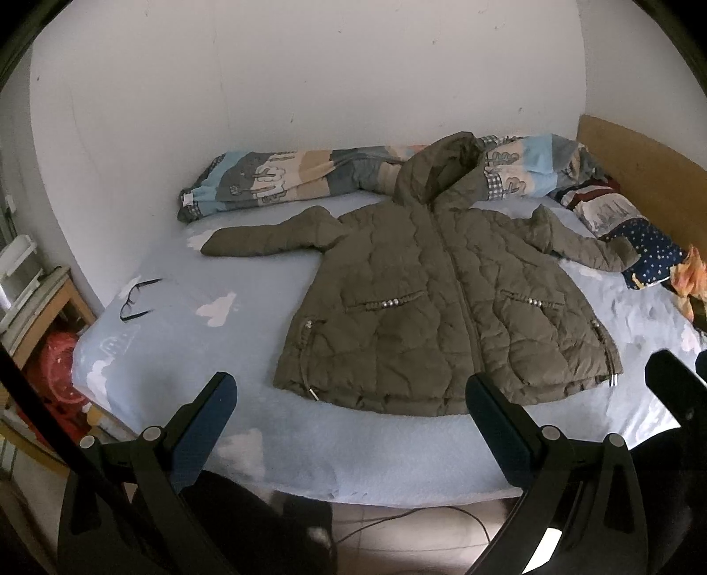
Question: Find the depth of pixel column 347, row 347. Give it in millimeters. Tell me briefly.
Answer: Maybe 374 mm.

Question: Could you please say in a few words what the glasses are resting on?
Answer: A bed with a light blue cover

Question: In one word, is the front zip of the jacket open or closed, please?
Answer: Closed

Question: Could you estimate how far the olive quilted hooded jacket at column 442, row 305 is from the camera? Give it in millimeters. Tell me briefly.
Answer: 414 mm from the camera.

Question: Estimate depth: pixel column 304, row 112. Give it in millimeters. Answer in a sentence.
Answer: I'd estimate 1098 mm.

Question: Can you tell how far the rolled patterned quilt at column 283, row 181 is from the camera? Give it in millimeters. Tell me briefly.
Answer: Around 883 mm.

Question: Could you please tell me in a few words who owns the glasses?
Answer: The photo can't show that.

